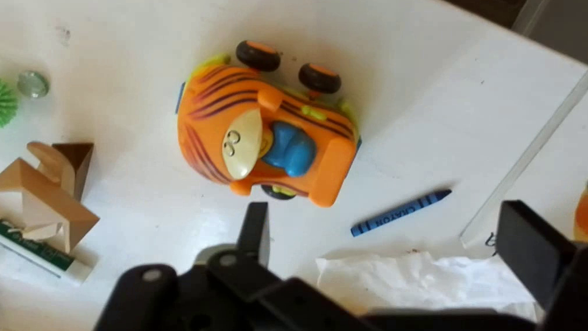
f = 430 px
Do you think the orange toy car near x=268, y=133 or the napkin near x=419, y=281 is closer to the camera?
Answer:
the orange toy car
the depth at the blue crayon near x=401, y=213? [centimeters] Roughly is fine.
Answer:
34 centimeters
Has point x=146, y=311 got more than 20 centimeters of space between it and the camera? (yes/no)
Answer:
no
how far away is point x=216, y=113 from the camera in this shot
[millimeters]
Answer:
254 millimeters
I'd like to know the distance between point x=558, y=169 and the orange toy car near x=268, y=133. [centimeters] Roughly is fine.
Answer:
22 centimeters
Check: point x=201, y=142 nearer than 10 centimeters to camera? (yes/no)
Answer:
no
